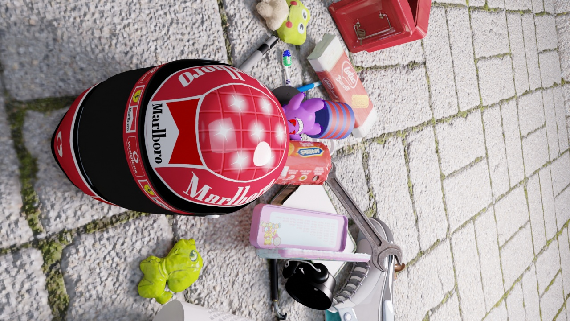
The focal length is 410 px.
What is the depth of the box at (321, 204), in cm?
78.1
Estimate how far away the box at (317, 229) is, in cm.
68.7
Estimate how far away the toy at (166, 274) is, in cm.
59.2
